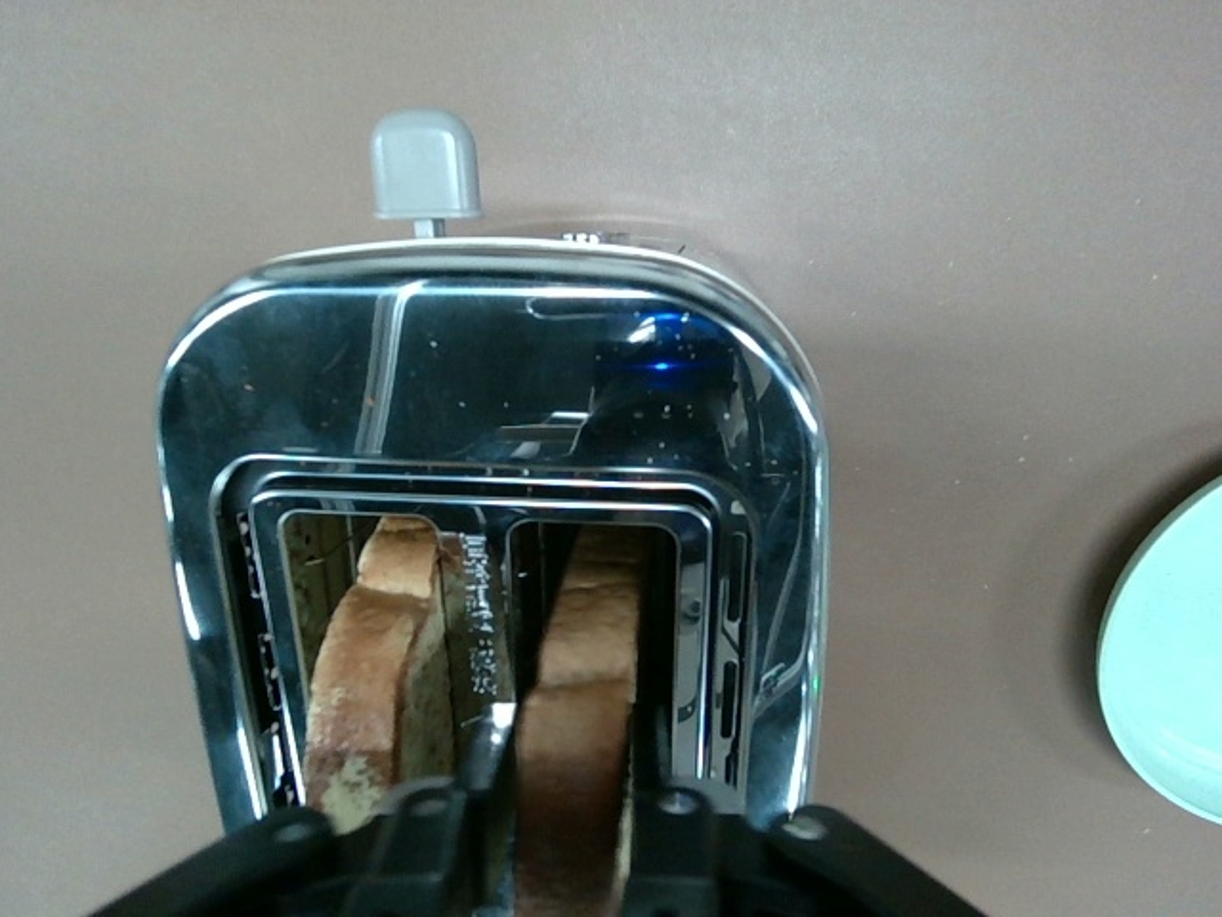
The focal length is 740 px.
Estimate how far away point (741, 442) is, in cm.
14.5
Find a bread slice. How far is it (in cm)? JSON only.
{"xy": [575, 705], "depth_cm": 14.0}
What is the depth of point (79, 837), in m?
0.455
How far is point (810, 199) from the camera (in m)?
0.299
